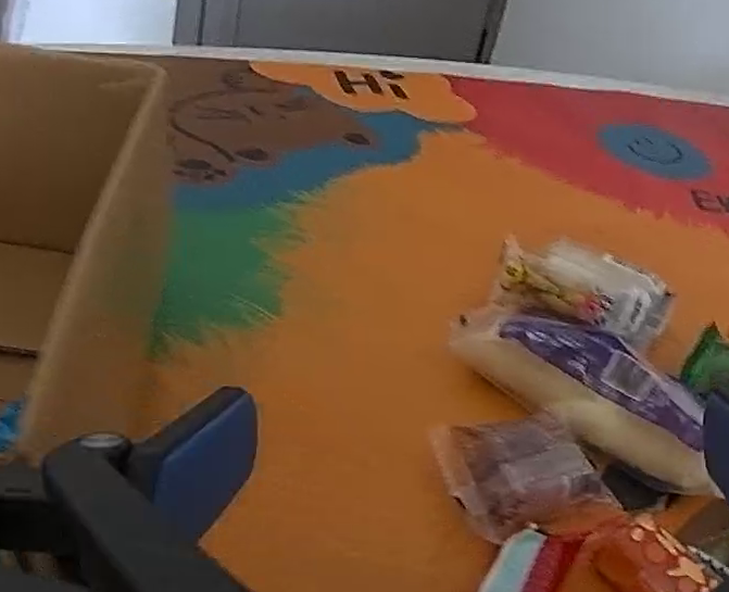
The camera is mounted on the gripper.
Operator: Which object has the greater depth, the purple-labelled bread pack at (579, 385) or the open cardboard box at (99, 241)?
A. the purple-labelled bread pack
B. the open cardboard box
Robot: A
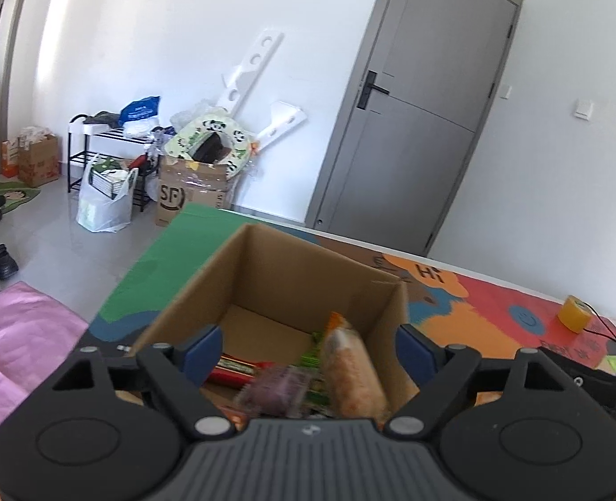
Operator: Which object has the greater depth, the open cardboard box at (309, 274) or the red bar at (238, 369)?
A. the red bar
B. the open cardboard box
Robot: B
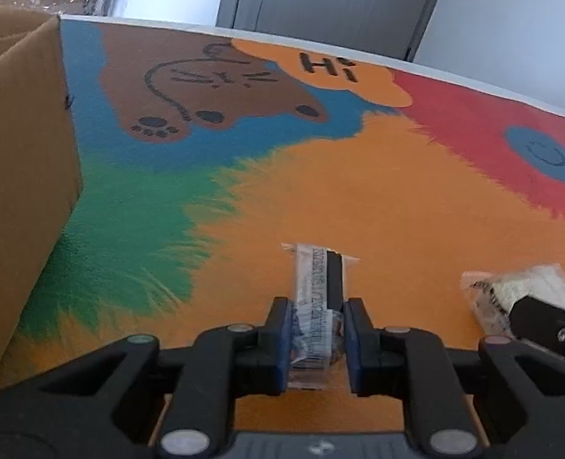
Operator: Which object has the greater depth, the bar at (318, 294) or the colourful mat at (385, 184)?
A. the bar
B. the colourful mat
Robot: B
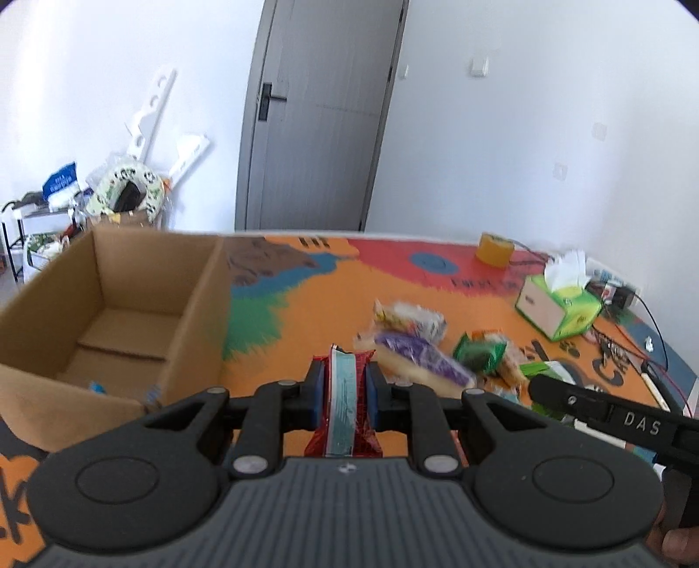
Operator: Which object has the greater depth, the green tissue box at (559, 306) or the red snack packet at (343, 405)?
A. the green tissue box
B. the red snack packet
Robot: A
